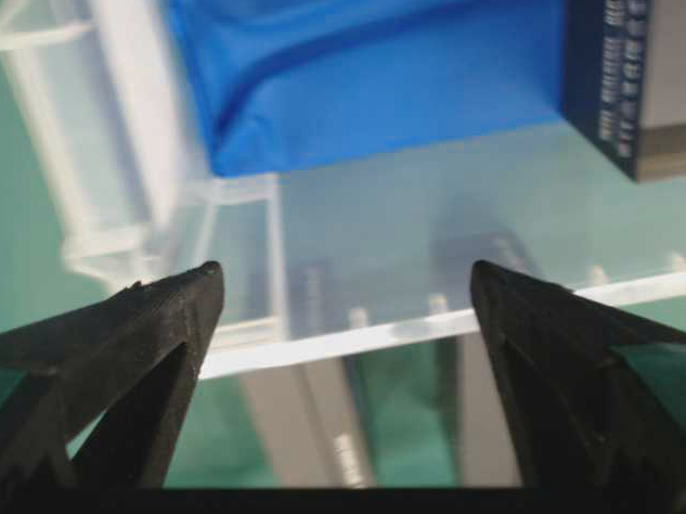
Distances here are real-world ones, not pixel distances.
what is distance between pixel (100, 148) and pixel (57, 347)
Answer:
12.4 cm
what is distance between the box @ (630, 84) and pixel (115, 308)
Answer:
23.1 cm
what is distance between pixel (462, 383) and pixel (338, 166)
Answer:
13.3 cm
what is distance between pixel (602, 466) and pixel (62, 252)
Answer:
36.9 cm
